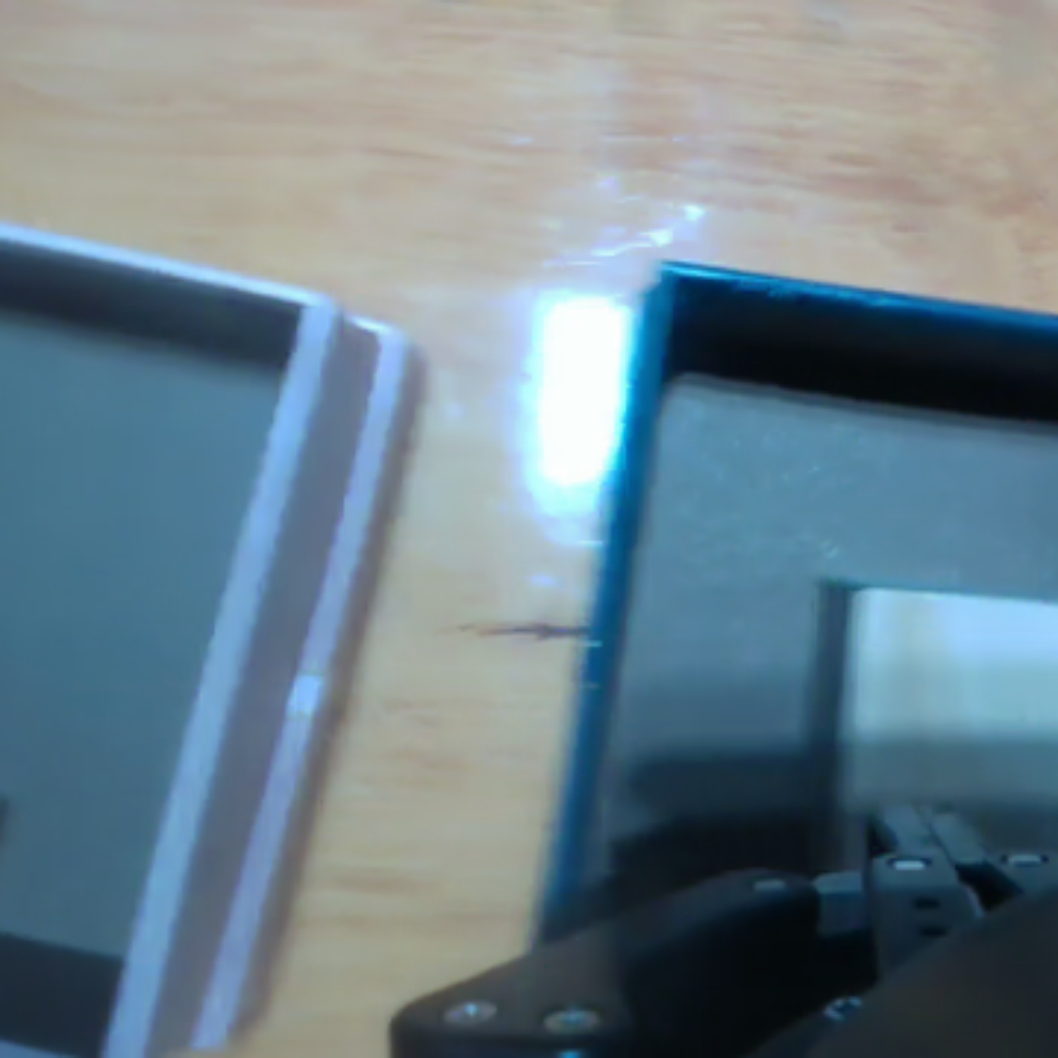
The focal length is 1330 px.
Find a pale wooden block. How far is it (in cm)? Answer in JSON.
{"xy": [1009, 692], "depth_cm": 24.3}
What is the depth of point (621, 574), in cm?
26.8
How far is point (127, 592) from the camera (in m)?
0.301
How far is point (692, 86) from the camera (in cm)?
31.5
